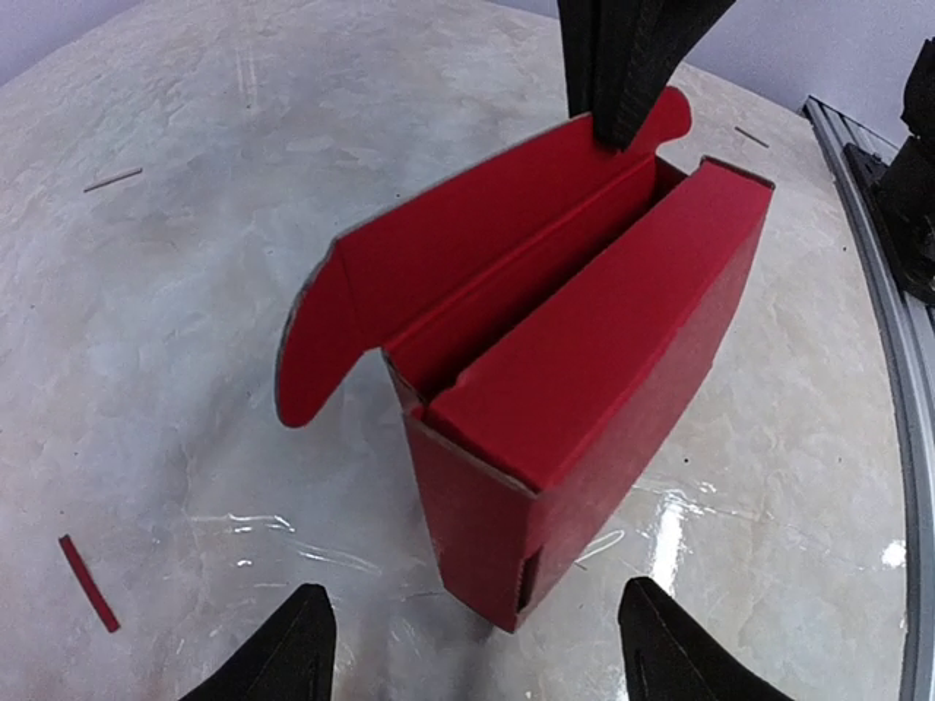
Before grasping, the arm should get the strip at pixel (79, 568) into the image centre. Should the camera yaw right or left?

left

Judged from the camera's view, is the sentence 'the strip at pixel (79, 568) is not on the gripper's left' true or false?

false

